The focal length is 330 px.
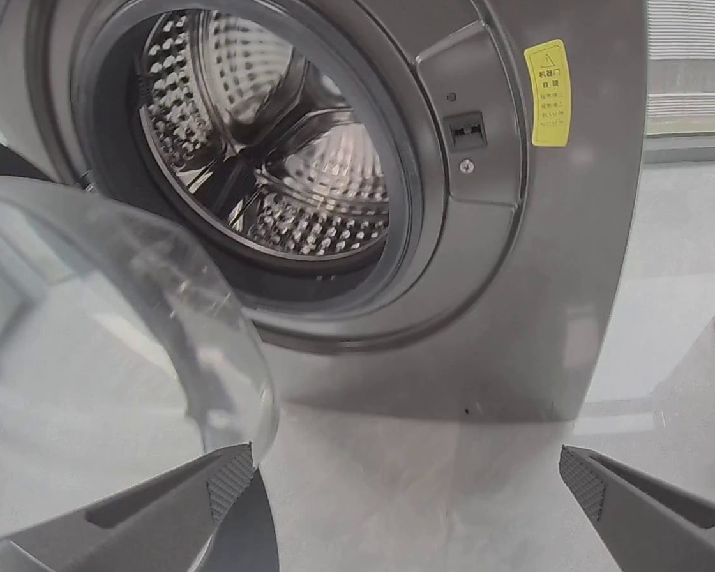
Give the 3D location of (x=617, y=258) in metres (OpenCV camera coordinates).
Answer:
(0.178, -0.019, 0.188)

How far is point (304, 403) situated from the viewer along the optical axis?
62.1 centimetres

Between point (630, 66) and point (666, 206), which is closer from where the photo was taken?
point (630, 66)

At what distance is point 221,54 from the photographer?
0.447 m

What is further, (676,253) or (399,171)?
(676,253)

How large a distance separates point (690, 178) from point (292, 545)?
1.243 metres

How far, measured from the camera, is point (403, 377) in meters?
0.405

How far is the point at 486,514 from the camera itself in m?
0.392

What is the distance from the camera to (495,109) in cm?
14.8

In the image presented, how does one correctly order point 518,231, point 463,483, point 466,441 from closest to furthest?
1. point 518,231
2. point 463,483
3. point 466,441

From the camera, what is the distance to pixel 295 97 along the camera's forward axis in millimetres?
468

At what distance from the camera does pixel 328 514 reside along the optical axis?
486 mm

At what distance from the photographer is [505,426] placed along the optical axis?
465 millimetres

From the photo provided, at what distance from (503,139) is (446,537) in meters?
0.501

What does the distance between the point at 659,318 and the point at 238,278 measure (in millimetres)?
683

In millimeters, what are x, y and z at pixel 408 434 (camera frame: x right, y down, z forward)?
(82, 251, 528)

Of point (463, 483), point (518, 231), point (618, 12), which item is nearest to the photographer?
point (618, 12)

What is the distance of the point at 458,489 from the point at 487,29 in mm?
535

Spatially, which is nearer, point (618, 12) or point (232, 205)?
point (618, 12)

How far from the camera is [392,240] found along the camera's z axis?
243 millimetres

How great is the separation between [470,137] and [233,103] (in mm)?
510

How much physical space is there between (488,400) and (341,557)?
33.8 centimetres

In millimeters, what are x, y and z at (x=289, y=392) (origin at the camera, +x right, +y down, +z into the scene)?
(-126, 193, 589)
